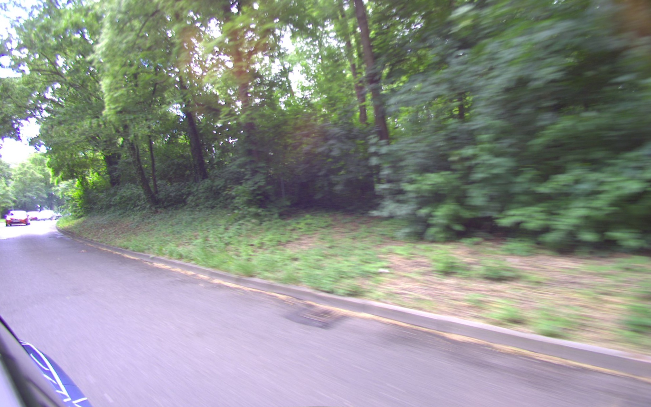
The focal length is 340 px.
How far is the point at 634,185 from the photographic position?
4.42 m

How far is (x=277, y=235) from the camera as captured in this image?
359 inches

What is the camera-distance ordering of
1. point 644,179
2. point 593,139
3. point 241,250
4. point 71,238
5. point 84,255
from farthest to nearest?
point 71,238, point 84,255, point 241,250, point 593,139, point 644,179

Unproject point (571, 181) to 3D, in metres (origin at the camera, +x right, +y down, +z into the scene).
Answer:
(3.79, -0.31, 5.11)

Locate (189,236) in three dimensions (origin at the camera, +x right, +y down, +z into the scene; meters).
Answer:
(-4.15, 1.04, 10.75)

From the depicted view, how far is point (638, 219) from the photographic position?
470 cm

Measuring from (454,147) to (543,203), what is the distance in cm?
232

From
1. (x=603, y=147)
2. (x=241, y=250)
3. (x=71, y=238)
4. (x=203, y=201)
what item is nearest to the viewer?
(x=603, y=147)

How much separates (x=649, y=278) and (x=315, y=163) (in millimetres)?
10184

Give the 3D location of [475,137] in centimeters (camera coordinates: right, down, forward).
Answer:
(345, -139, 750)

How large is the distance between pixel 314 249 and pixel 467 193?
10.8 feet

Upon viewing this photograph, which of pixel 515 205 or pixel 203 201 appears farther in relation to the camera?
pixel 203 201

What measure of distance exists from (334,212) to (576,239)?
6991 millimetres

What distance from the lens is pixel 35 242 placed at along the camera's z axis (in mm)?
15448

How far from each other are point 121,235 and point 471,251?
13.6 m

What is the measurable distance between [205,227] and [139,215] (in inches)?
294

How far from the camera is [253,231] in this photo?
33.2 feet

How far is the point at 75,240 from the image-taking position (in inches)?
620

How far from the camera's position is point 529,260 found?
4.99 m

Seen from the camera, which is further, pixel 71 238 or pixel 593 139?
pixel 71 238

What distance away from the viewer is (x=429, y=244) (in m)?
6.66

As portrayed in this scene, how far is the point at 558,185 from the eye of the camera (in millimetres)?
5233
